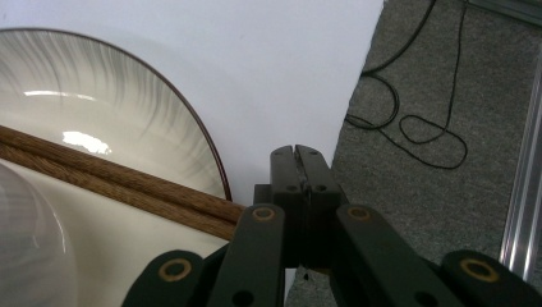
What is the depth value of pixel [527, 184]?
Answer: About 0.779 m.
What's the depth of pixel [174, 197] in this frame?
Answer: About 0.109 m.
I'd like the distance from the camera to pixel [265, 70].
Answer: The camera is 0.154 m from pixel [265, 70].
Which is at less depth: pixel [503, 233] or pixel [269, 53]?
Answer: That's pixel [269, 53].
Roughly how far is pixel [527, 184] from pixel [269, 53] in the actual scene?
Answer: About 0.968 m.
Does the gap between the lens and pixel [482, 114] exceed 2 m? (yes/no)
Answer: no
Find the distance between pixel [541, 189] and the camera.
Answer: I'd estimate 0.772 m.
